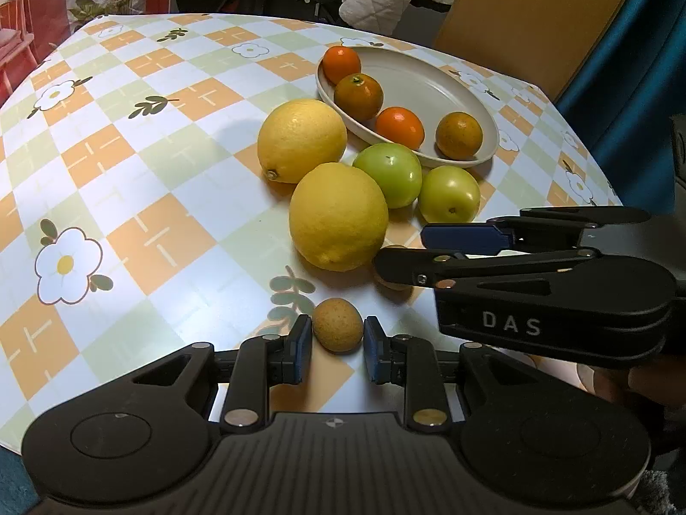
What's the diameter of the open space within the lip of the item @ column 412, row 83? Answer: 190 mm
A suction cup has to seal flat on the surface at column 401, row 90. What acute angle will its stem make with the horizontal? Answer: 87°
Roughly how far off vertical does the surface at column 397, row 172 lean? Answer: 59°
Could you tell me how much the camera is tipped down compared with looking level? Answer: 58°
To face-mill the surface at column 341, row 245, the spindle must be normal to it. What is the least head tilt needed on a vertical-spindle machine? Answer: 60°
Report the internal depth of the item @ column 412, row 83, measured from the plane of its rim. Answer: 22 mm
